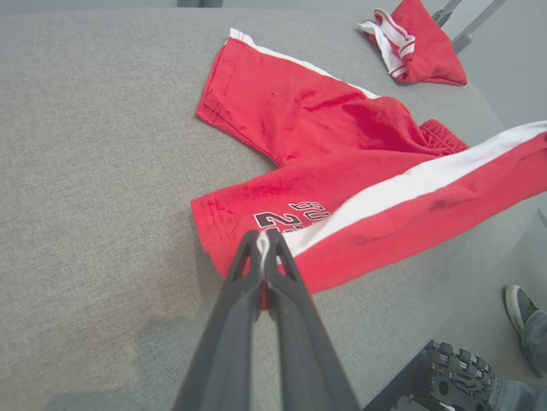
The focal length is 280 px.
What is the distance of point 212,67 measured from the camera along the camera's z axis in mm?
308

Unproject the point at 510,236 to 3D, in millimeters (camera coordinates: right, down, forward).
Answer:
(365, 47, 431)

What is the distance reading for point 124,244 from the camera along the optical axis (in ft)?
0.691

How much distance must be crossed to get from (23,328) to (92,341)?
42 mm

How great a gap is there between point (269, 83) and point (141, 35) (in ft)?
0.499

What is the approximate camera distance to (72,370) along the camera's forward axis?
174 mm

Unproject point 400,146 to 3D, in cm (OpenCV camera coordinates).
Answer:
(14.8, -6.9, 33.1)

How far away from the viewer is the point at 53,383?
169 millimetres

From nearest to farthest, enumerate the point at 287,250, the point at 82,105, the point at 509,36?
the point at 287,250, the point at 82,105, the point at 509,36

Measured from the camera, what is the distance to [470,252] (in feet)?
1.249

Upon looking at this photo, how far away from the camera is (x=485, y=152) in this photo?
20.5cm

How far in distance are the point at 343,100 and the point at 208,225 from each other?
0.249 meters

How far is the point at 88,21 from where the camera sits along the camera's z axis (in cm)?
29.1

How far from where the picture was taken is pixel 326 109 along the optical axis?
0.343m

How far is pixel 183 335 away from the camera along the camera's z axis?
20.7 cm

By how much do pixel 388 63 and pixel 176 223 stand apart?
42.1 centimetres

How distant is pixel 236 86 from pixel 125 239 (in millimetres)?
195

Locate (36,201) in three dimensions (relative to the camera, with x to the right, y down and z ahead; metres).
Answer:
(-0.174, -0.003, 0.200)

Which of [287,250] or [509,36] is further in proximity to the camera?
[509,36]

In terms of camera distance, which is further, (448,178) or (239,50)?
(239,50)

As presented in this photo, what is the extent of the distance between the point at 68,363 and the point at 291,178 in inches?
7.72

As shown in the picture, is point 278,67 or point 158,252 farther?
point 278,67

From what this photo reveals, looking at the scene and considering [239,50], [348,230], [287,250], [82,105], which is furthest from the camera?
[239,50]
